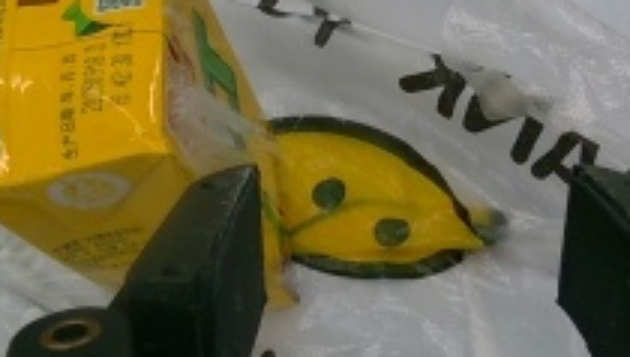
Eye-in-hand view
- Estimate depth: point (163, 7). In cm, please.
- 13.3cm
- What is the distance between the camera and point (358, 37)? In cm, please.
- 22.7cm
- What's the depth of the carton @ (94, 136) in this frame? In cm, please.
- 12.0cm
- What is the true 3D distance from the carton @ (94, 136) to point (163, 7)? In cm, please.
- 3.1cm
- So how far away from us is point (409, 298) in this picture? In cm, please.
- 20.3cm
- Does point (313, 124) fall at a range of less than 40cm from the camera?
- yes
